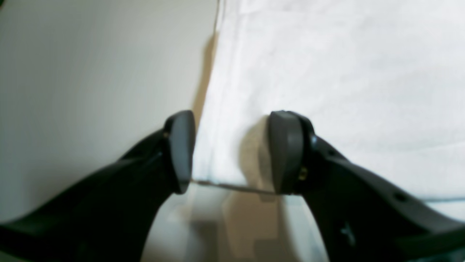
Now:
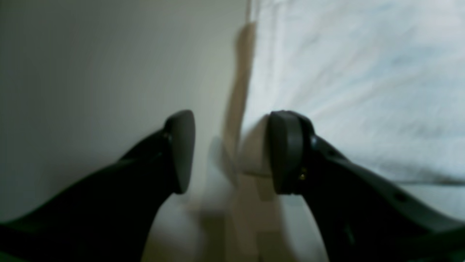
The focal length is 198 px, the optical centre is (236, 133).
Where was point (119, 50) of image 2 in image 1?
[83, 88]
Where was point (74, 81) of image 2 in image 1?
[34, 119]
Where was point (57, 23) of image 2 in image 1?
[21, 54]
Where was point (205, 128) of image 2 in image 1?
hidden
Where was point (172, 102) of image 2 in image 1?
hidden
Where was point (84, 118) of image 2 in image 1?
[42, 162]
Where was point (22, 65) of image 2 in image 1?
out of view
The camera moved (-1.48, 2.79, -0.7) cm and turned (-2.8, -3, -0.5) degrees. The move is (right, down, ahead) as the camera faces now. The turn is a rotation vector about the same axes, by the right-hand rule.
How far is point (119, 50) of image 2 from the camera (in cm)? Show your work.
In image 1: (83, 88)
Lens distortion: small
Corrected for the turn = (83, 88) rotated by (2.8, 3, 0.5) degrees = (98, 78)
Parallax in y = 78 - 50 = 28 px
Pixels from centre = 78 - 133 = -55 px
Depth = (focal length · move down - pixels from centre · move ahead) / parallax = (198 · 2.79 - (-55) · (-0.7)) / 28 = (552.42 - 38.5) / 28 = 513.92 / 28 = 18.4 cm
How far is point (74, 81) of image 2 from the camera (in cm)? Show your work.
In image 1: (34, 119)
Lens distortion: small
Corrected for the turn = (34, 119) rotated by (2.8, 3, 0.5) degrees = (53, 109)
Parallax in y = 109 - 81 = 28 px
Pixels from centre = 109 - 133 = -24 px
Depth = (focal length · move down - pixels from centre · move ahead) / parallax = (198 · 2.79 - (-24) · (-0.7)) / 28 = (552.42 - 16.8) / 28 = 535.62 / 28 = 19.1 cm
